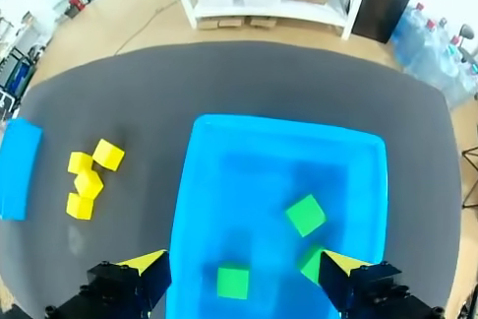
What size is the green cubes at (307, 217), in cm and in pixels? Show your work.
Real size ≈ 3.0 cm
Endpoints: (297, 202), (316, 229)
Size in the image = sqrt((316 - 297)^2 + (229 - 202)^2) = 33 px
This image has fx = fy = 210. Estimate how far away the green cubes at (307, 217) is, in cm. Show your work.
Distance from the camera = focal length * real size / size in the image = 210 * 3.0 / 33 = 19.1 cm
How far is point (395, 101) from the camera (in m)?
0.24
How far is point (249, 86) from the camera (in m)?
0.26
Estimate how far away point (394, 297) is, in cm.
5.8
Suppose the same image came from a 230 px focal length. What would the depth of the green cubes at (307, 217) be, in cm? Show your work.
Distance from the camera = focal length * real size / size in the image = 230 * 3.0 / 33 = 20.9 cm
